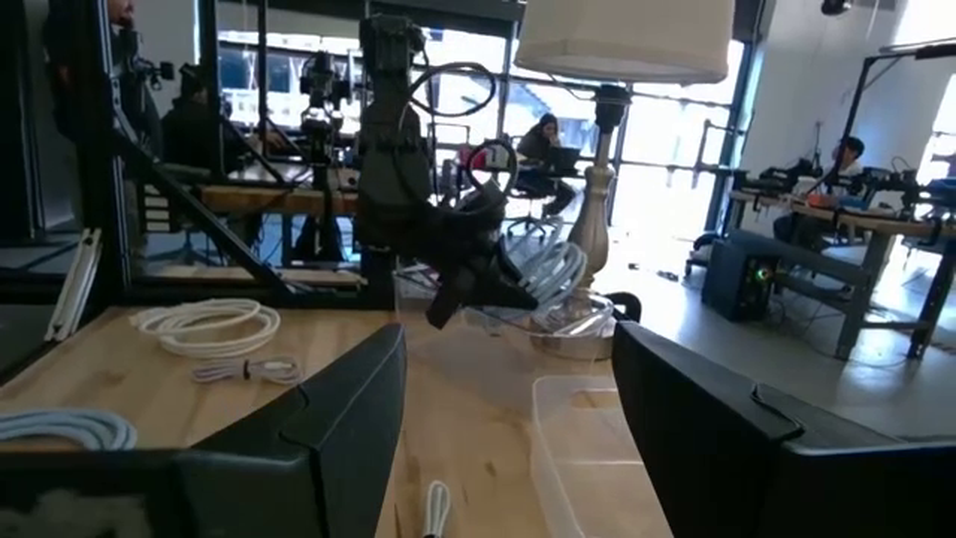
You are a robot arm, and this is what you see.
1. Tell me the gap between the fingertips and the coil seen at (541,277).
[1] 44.8 cm
[2] 29.9 cm
[3] 19.9 cm
1
